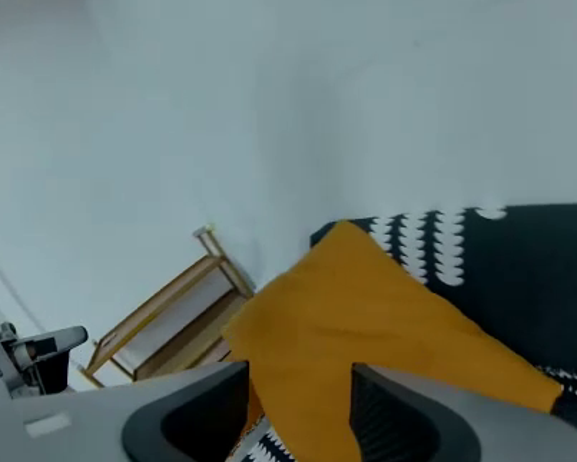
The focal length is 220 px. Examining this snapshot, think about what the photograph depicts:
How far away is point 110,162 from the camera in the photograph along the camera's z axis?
0.829 metres

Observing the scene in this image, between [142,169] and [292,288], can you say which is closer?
[292,288]

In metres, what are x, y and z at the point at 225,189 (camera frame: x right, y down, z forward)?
(-0.257, -0.173, 0.880)

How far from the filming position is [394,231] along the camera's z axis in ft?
1.328

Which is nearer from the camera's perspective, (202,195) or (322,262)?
(322,262)

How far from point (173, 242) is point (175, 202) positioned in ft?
0.630

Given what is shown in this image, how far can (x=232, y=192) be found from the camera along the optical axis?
0.850 meters

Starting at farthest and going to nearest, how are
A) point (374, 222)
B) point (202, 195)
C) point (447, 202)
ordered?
point (202, 195) > point (374, 222) > point (447, 202)

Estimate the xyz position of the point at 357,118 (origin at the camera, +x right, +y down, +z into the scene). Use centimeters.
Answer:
(13.0, -22.2, 39.4)

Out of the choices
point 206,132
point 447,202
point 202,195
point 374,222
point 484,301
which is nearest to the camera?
point 484,301

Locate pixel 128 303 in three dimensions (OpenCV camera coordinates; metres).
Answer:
(-0.735, 0.307, 0.823)

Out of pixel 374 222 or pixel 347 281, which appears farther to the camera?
pixel 374 222

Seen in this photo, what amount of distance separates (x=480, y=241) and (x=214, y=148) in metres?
0.826

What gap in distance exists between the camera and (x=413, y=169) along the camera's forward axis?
0.366 meters

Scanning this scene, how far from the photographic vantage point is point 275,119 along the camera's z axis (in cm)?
52.9

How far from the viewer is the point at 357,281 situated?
334mm

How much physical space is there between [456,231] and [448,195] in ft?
0.228

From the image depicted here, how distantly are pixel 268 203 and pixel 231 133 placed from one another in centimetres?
25.7

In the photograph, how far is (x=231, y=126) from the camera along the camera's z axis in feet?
2.137

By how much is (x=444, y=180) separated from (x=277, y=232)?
57.0 cm

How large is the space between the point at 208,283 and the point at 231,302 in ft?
0.517

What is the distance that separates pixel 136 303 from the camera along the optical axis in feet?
2.768

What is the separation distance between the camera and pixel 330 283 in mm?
339
